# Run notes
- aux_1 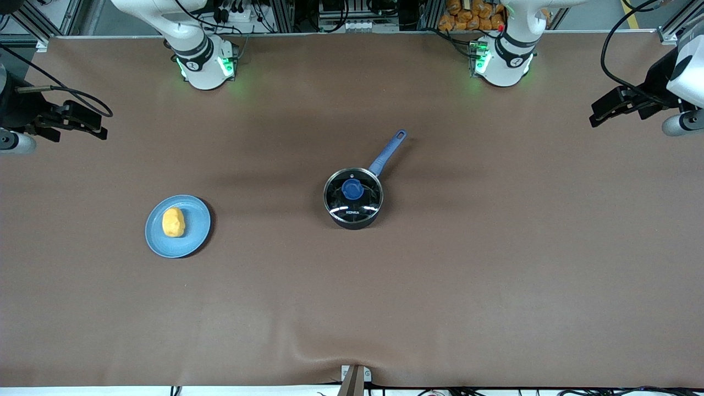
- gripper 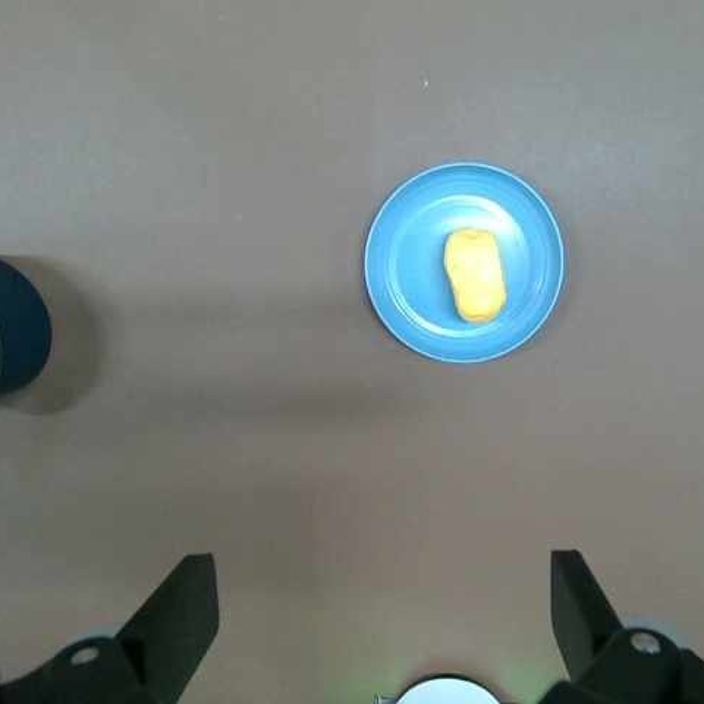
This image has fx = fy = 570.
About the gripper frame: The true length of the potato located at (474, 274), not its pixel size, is 9 centimetres.
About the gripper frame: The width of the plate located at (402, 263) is 20 centimetres.
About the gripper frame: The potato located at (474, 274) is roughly 5 centimetres across.
